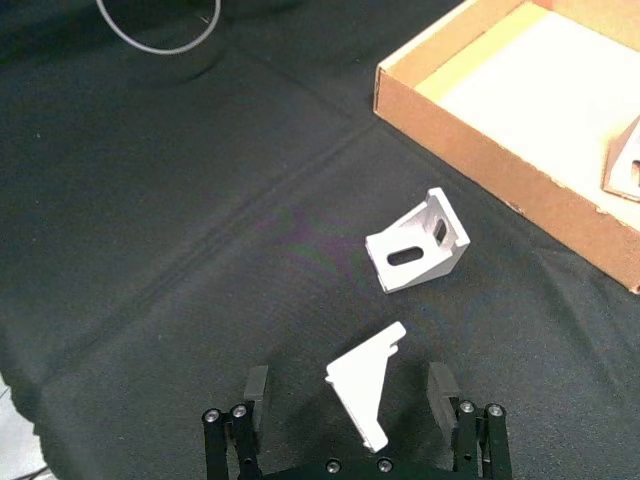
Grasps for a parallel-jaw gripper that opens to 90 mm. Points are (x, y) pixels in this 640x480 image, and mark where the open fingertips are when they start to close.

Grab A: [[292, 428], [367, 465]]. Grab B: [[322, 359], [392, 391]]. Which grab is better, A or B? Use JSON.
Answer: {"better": "B", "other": "finger_hits_object"}

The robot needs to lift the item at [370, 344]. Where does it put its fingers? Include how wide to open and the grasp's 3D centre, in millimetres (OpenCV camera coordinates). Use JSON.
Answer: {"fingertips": [[306, 373], [399, 395]], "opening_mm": 47, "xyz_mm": [16, 70, 192]}

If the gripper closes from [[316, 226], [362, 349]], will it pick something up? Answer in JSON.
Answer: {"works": false, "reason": "misses"}

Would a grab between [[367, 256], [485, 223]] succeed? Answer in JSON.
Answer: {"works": true}

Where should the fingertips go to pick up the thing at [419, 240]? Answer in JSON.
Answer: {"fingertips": [[392, 207], [435, 295]]}

